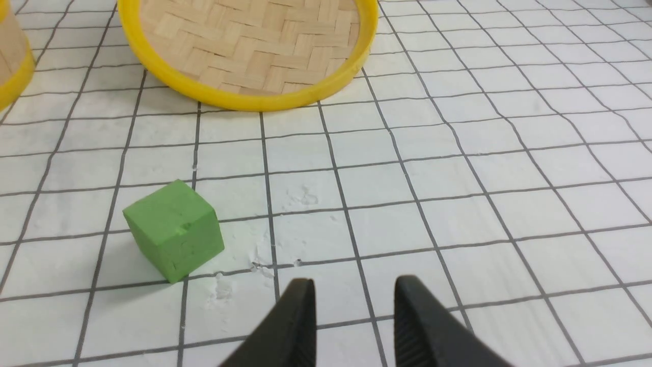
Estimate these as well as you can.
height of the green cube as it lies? ~3.5 cm
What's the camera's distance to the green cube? ~23.2 cm
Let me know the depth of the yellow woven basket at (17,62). ~36.8 cm
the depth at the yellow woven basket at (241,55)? ~38.3 cm
